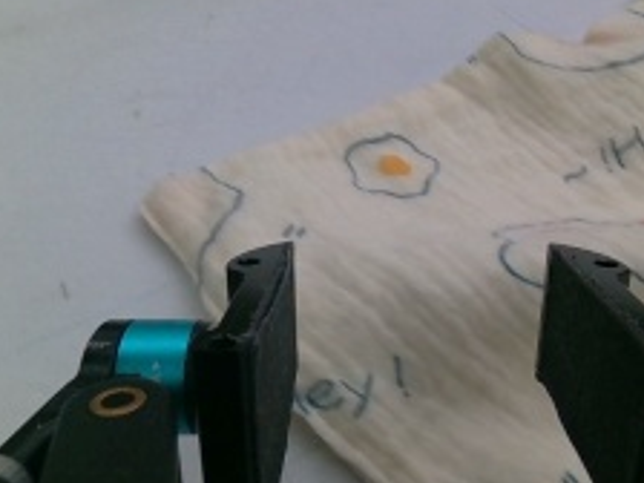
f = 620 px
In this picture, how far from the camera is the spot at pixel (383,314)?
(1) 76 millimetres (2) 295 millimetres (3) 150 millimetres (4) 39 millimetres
(3) 150 millimetres
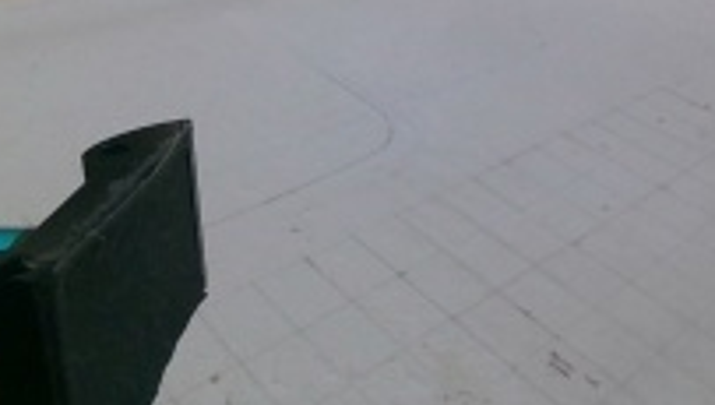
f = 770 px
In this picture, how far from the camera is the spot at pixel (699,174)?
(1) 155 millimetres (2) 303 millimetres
(2) 303 millimetres
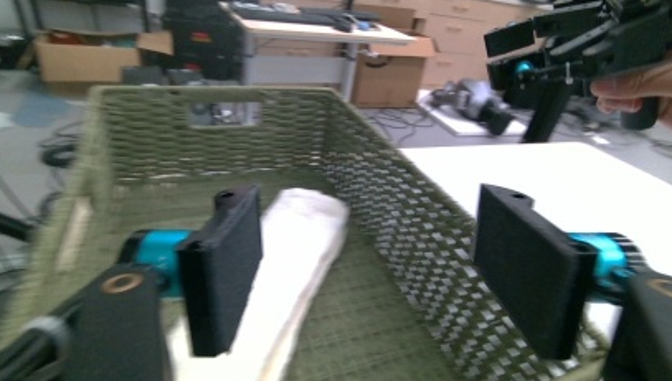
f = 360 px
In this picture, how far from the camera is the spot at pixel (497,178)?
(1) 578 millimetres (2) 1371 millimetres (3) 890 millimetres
(1) 578 millimetres
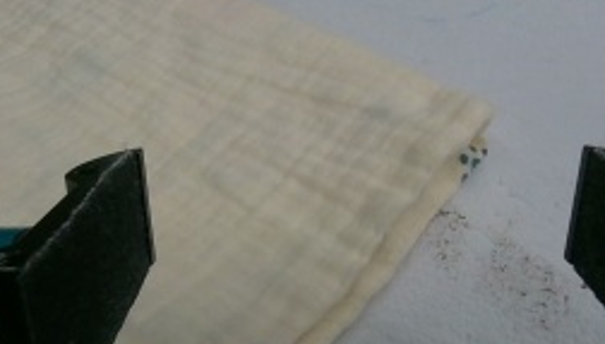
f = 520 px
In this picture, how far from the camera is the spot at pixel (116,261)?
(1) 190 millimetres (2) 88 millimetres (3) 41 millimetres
(2) 88 millimetres
